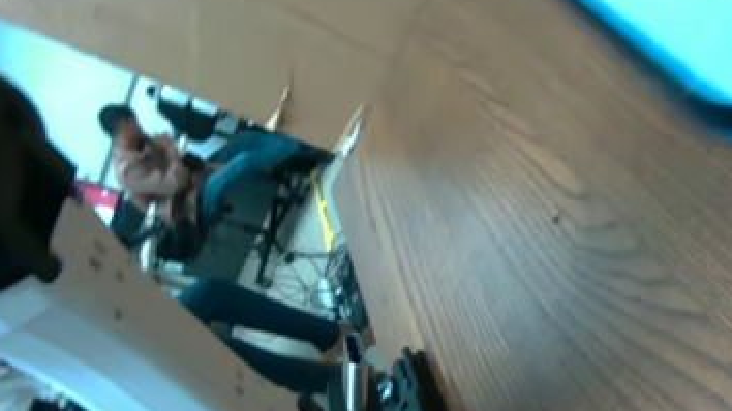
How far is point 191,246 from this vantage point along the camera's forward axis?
3.277 meters

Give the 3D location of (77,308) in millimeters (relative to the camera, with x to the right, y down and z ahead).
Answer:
(-118, 42, 272)

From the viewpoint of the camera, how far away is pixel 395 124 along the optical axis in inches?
31.03

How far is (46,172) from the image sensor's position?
27.6cm

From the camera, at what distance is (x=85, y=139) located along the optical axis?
327.8cm

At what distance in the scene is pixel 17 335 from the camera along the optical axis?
26.9 cm

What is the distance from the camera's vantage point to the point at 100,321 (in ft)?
0.925

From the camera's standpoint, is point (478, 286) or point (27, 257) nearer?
point (27, 257)

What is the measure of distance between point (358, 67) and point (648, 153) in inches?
20.12

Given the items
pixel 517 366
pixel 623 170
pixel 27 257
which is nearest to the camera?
pixel 27 257

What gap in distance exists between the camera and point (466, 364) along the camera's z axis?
515 millimetres

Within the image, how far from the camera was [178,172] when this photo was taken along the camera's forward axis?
3.173m

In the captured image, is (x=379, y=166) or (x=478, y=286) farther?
(x=379, y=166)

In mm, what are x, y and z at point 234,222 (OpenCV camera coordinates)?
(-681, 89, 3497)

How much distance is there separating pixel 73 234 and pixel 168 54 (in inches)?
22.89

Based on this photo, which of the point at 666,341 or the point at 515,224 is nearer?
the point at 666,341

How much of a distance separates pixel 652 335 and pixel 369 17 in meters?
0.586

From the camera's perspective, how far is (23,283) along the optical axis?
10.00 inches

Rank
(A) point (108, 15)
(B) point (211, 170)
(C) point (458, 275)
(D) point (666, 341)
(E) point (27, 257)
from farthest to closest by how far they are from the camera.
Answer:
(B) point (211, 170)
(A) point (108, 15)
(C) point (458, 275)
(D) point (666, 341)
(E) point (27, 257)

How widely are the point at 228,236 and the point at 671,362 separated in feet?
10.692

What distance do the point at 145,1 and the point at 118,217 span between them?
7.485 ft

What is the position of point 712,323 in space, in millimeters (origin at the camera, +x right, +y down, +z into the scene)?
(175, 60, 334)

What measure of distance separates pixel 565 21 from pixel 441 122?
6.96 inches
